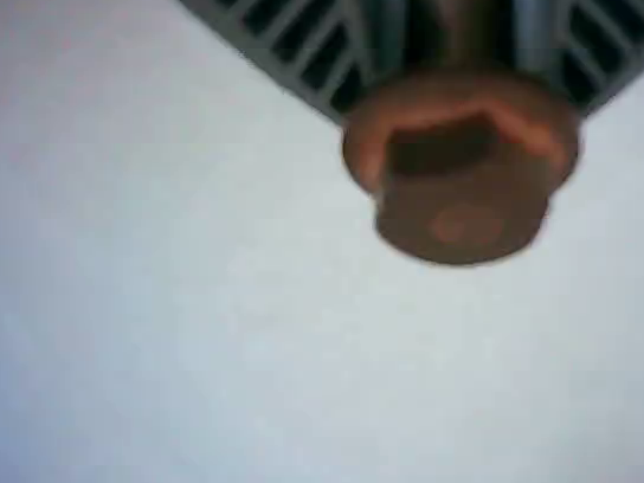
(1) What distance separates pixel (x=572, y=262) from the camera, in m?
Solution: 0.245
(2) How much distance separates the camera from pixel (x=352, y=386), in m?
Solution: 0.259
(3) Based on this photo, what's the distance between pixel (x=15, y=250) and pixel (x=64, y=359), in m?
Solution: 0.054
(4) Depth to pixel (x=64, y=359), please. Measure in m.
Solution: 0.240
